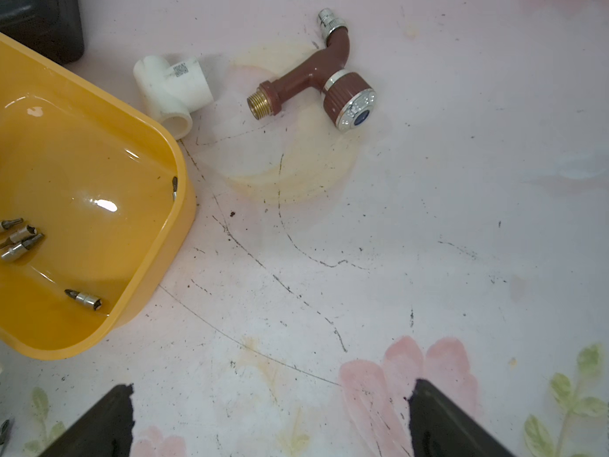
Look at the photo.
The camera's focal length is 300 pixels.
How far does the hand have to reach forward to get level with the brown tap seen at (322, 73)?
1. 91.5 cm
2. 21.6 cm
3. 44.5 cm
2.
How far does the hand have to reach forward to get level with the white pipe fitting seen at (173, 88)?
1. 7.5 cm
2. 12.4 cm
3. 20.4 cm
3.
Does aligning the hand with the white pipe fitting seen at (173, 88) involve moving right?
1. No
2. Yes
1.
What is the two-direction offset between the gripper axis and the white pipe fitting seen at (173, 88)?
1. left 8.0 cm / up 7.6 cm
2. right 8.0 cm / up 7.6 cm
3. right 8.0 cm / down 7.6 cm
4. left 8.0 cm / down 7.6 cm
1.
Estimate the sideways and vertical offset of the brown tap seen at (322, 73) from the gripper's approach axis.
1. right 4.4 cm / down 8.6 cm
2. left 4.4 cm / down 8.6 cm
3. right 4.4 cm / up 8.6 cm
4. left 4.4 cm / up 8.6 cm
3.
